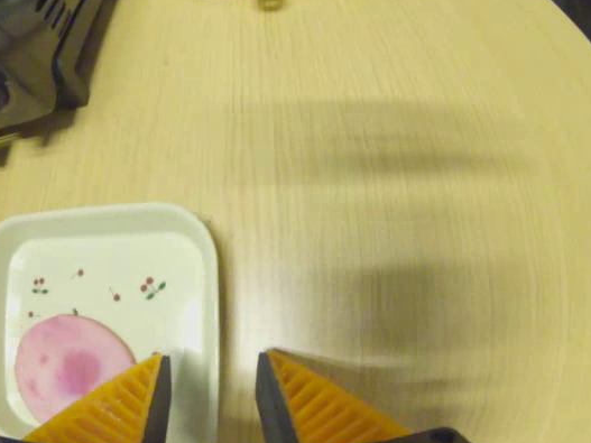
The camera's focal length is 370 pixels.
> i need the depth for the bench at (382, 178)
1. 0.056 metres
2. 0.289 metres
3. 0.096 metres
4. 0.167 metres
4.
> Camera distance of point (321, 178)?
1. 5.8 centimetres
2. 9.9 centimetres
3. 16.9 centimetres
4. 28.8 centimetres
3.
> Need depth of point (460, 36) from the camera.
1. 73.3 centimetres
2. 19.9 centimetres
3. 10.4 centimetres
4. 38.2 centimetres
2.
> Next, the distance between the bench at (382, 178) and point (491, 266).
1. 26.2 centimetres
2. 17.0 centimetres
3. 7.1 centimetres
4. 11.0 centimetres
3.
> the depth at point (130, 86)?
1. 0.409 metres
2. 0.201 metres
2.
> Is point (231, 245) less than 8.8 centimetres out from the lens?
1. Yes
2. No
2.
